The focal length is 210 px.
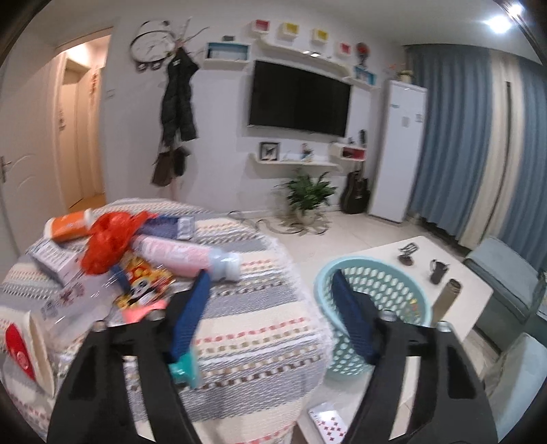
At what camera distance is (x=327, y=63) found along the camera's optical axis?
1652 millimetres

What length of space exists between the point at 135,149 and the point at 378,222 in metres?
2.721

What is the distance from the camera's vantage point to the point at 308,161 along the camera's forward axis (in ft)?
6.718

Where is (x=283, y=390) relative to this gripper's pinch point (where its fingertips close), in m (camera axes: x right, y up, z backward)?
(0.009, -0.129, -0.029)

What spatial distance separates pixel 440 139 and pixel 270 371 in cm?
288.7

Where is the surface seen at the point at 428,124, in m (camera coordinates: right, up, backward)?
(1.957, 1.238, -1.900)

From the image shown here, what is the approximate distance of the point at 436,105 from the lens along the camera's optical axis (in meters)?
1.747

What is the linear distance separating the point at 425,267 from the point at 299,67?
2.001 metres

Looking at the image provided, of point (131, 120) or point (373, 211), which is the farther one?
point (373, 211)

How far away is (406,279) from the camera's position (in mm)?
432

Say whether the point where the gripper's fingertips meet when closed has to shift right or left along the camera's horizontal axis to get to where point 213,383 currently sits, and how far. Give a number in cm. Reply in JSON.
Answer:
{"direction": "left", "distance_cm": 6.0}

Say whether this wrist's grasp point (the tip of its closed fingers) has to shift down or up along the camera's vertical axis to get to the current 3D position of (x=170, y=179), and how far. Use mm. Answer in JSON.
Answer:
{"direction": "up", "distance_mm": 364}

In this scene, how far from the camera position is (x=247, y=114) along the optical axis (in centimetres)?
171.2

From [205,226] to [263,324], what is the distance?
0.829 ft

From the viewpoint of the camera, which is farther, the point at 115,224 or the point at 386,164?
the point at 386,164

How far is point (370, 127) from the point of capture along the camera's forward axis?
2256 millimetres

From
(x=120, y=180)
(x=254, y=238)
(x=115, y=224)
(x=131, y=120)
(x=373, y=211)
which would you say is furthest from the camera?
(x=373, y=211)

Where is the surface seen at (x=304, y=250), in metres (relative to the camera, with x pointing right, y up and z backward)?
(0.260, -0.230, -1.717)

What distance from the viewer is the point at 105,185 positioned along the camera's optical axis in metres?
1.479

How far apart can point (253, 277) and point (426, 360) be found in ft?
0.898

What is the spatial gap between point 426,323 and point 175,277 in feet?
1.506

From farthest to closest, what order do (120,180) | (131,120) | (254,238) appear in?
(120,180)
(131,120)
(254,238)

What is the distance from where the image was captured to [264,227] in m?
2.002

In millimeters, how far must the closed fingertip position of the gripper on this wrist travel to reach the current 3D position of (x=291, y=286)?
181

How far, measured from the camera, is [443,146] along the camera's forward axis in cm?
182.7

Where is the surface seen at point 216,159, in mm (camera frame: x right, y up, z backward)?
(-508, 562, -1788)
